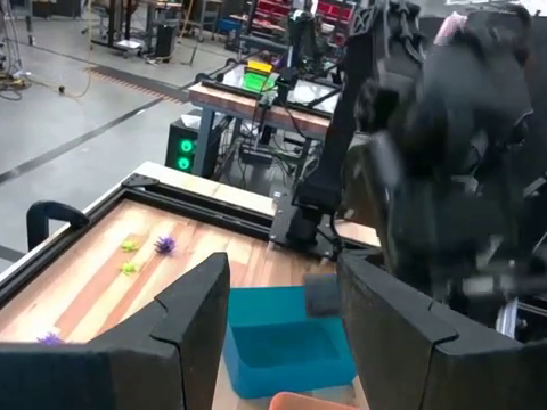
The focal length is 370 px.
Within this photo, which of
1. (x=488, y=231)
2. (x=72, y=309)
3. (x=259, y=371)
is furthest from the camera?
(x=72, y=309)

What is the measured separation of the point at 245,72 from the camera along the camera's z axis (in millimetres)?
2189

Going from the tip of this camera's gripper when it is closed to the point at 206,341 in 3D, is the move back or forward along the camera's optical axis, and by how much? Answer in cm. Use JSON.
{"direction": "back", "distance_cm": 3.7}

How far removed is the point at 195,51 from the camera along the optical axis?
5717 millimetres

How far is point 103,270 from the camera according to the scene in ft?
1.812

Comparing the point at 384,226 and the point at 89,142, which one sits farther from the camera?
the point at 89,142

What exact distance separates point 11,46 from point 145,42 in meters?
1.841

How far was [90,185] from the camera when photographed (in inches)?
95.20

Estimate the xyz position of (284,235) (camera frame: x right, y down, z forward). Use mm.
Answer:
(20, 60, 731)

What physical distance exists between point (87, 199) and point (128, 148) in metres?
0.894

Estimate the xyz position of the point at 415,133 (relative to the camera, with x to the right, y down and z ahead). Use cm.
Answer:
(9.2, -4.6, 24.6)

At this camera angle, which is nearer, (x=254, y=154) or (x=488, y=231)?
(x=488, y=231)

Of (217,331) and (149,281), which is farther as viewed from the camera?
(149,281)

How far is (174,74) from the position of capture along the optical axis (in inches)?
210.18

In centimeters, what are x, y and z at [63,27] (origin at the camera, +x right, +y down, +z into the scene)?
(-339.8, -286.5, 575.1)

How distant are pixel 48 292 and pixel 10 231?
66.51 inches

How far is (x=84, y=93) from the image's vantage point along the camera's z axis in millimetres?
3939

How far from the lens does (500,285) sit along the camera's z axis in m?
0.238

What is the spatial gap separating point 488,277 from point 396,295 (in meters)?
0.195

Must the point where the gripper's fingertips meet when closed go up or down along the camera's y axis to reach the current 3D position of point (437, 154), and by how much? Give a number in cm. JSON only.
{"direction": "up", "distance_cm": 5.3}

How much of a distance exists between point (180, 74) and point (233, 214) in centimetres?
513.0

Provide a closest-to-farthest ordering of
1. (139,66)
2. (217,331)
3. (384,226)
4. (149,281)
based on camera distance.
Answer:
1. (217,331)
2. (384,226)
3. (149,281)
4. (139,66)

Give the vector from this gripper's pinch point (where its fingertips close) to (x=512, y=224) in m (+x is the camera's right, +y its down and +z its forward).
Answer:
(0.137, -0.008, 0.116)

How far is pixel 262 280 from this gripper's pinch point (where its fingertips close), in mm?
537

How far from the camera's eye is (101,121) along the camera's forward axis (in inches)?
133.73

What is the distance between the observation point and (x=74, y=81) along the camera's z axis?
13.785ft

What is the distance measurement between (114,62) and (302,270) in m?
5.559
